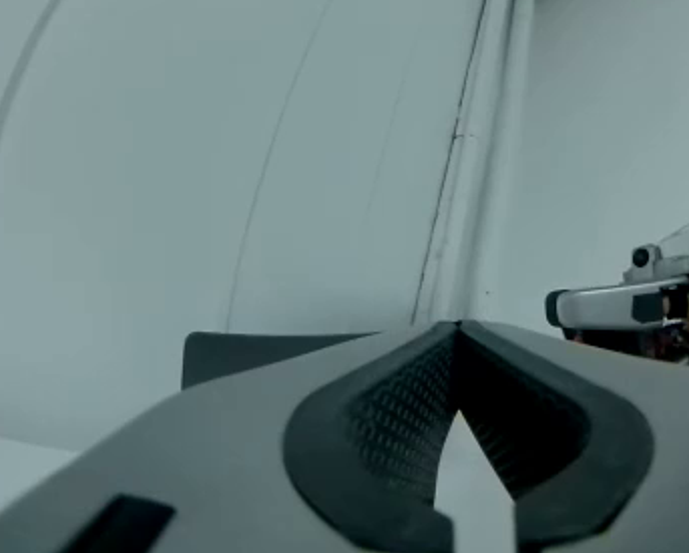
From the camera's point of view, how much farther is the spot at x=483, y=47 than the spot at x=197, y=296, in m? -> 0.129
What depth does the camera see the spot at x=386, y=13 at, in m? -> 0.600
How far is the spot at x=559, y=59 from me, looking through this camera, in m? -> 0.715
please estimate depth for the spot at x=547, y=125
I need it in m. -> 0.779
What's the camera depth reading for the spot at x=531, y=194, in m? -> 0.841
